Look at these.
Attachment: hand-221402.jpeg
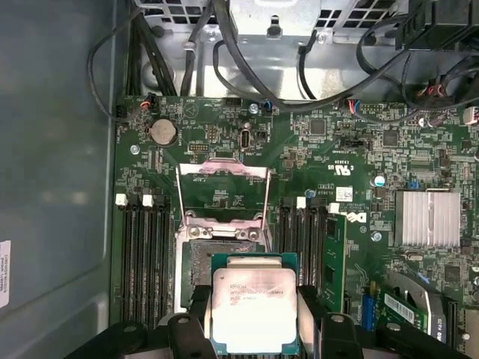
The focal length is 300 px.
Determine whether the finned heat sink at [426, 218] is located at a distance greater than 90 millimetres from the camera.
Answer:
yes
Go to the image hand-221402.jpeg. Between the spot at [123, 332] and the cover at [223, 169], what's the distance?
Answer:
The direct distance between the spot at [123, 332] and the cover at [223, 169] works out to 150 millimetres.
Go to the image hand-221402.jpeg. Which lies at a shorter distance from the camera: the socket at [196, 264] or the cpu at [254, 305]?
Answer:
Depth-wise, of the socket at [196, 264] and the cpu at [254, 305], the nearer is the cpu.
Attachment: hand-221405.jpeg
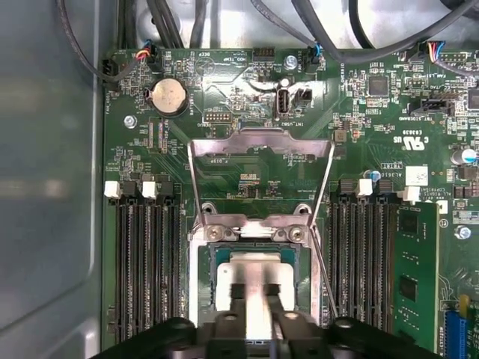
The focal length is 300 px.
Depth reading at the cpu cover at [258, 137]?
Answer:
From the viewpoint of this photo, the cpu cover at [258, 137] is 172 millimetres away.
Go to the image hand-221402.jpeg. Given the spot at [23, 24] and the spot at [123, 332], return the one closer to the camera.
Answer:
When the spot at [23, 24] and the spot at [123, 332] are compared by distance to the camera, the closer is the spot at [123, 332].
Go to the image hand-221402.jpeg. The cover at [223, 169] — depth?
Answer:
The cover at [223, 169] is at a depth of 236 millimetres.
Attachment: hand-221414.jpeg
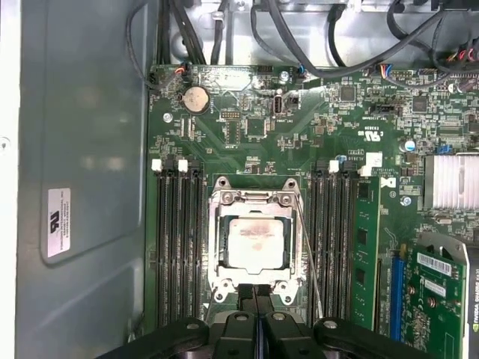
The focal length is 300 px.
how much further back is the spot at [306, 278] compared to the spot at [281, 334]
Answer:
The front-to-back separation from the spot at [281, 334] back to the spot at [306, 278] is 139 millimetres.
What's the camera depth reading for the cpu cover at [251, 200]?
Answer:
The estimated depth of the cpu cover at [251, 200] from the camera is 236 millimetres.
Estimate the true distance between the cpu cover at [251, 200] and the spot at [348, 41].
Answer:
The spot at [348, 41] lies at a distance from the cpu cover at [251, 200] of about 159 millimetres.
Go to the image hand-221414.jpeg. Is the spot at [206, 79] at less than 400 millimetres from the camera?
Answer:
yes
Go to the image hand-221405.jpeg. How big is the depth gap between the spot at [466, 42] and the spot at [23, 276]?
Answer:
How much farther the spot at [466, 42] is than the spot at [23, 276] from the camera: 67 millimetres.
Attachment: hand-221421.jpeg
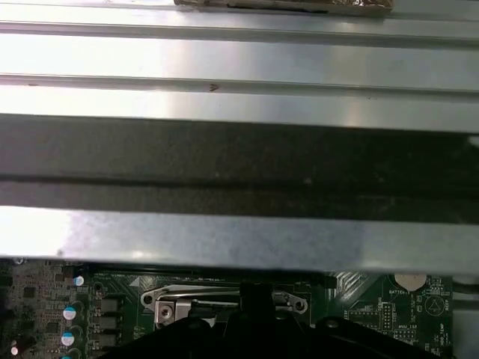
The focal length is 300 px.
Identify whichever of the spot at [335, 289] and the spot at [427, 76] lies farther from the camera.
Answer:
Of the spot at [335, 289] and the spot at [427, 76], the one with the larger depth is the spot at [427, 76].
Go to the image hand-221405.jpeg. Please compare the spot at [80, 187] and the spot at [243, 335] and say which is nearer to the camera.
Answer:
Looking at the spot at [80, 187] and the spot at [243, 335], the camera sits closer to the spot at [243, 335].
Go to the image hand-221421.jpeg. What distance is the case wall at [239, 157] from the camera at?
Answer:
Relative to the camera, the case wall at [239, 157] sits at a depth of 38 millimetres.
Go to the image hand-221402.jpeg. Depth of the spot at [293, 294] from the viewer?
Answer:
The distance between the lens and the spot at [293, 294] is 150 millimetres.
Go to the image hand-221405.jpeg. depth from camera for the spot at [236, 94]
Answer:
Looking through the camera, the spot at [236, 94] is about 175 millimetres away.
